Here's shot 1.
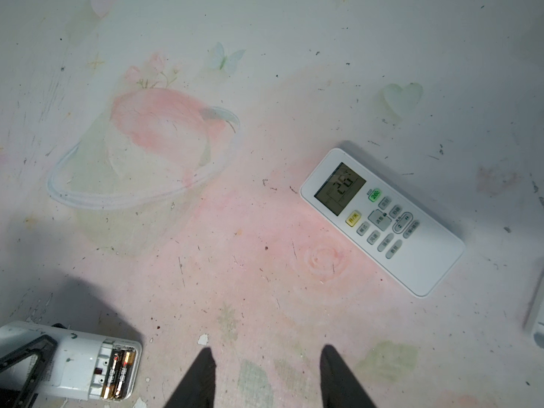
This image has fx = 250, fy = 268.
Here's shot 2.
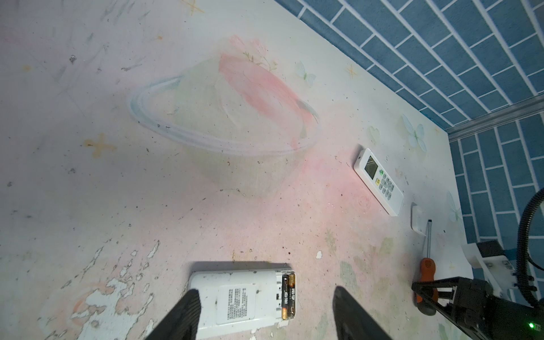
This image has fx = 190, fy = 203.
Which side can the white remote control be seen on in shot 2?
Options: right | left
right

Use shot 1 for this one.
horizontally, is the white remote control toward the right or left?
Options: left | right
right

